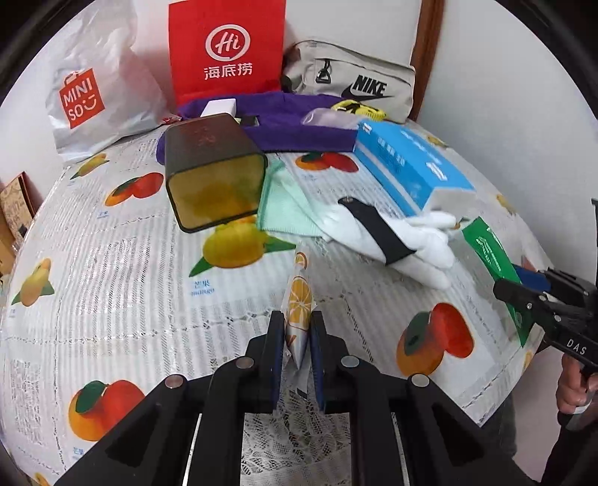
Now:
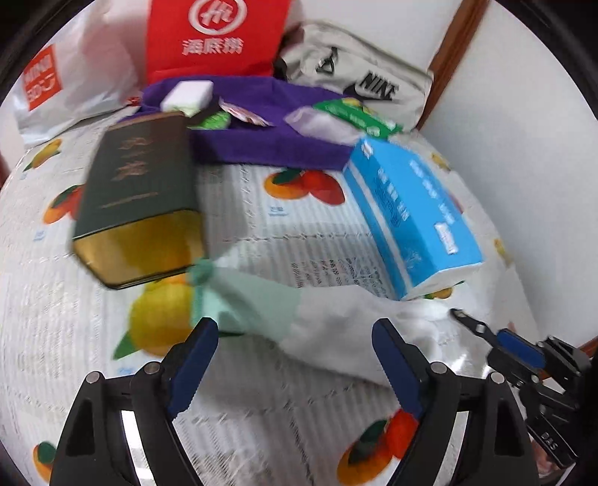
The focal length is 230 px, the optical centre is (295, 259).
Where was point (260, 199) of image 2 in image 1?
[295, 171]
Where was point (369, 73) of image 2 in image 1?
[359, 76]
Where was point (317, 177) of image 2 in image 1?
[334, 156]
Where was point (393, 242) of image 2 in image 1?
[399, 185]
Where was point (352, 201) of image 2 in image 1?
[364, 169]
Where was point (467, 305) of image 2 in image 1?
hidden
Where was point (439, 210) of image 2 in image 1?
[429, 157]
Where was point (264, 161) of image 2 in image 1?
[292, 148]
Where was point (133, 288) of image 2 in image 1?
[205, 230]
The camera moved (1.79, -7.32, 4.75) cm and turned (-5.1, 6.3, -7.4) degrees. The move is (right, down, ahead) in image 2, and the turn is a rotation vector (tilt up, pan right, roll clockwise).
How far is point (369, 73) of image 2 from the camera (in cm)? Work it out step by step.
In image 1: (359, 76)
Lens distortion: too large to triangulate
Estimated depth ≈ 30.7 cm
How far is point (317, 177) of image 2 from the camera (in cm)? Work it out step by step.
In image 1: (334, 156)
Lens distortion: too large to triangulate
Estimated depth ≈ 23.3 cm
